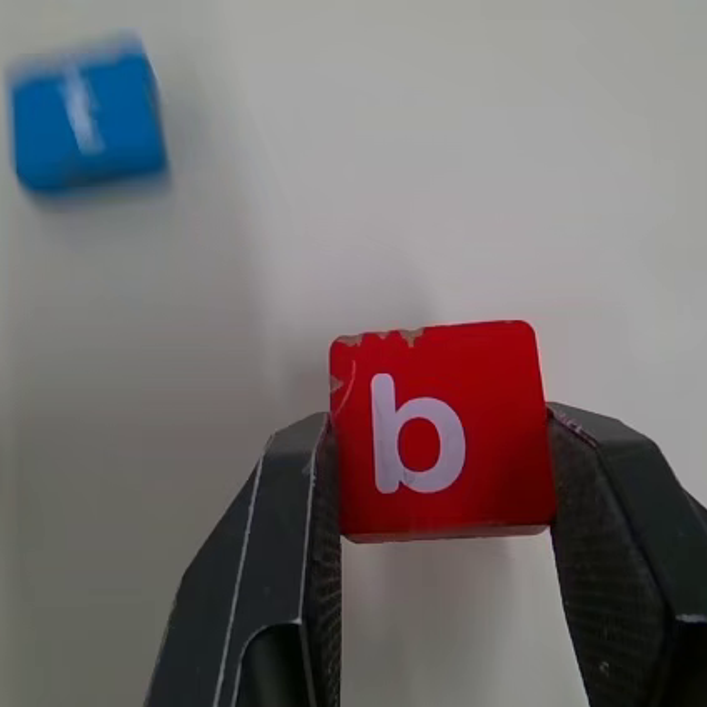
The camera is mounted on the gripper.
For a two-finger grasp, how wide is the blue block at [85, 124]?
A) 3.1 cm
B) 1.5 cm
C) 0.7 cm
A)
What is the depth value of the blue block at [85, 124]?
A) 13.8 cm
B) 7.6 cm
A)
